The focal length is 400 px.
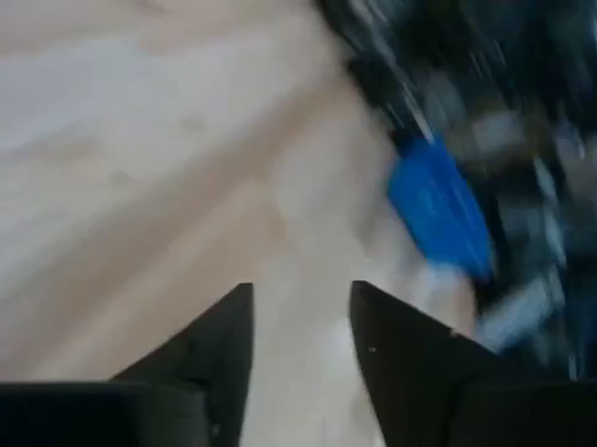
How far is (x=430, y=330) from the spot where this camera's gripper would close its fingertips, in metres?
0.040

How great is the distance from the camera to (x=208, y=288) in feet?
0.808

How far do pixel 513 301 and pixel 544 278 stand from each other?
5.5cm

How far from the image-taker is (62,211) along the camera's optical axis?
0.192 m

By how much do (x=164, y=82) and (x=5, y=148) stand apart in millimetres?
123

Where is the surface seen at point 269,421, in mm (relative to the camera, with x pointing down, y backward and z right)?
(124, -248, -18)

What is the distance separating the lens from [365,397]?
1.089 ft

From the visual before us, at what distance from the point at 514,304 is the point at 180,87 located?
1.729ft

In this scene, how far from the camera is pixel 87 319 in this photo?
18.5cm

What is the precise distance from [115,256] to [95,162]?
0.179 feet

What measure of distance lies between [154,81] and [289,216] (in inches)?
5.69

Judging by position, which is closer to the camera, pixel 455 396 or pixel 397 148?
pixel 455 396

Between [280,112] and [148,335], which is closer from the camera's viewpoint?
[148,335]

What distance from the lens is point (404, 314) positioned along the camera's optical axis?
0.281 feet

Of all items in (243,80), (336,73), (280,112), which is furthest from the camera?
(336,73)

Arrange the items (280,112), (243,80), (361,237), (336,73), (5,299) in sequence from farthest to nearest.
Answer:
(336,73) > (361,237) > (280,112) > (243,80) > (5,299)

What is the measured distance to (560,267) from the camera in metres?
0.581

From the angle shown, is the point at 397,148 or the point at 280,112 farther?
the point at 397,148

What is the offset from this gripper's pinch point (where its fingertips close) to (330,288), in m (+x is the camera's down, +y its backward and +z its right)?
(0.035, -0.235, 0.024)

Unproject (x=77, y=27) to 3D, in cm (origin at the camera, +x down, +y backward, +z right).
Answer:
(-11.9, -23.5, -13.4)

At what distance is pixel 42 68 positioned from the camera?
0.209 m

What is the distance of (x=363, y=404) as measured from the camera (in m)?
0.327

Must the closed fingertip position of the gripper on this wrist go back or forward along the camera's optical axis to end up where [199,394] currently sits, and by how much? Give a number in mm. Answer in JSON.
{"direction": "back", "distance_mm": 57}

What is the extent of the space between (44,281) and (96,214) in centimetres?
4.5

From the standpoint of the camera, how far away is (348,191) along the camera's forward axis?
1.406ft

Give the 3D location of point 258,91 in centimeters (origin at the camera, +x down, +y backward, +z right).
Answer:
(-11.9, -36.1, -3.7)

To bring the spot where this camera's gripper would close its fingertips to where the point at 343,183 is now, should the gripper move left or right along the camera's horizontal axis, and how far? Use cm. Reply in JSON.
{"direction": "right", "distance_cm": 4.4}
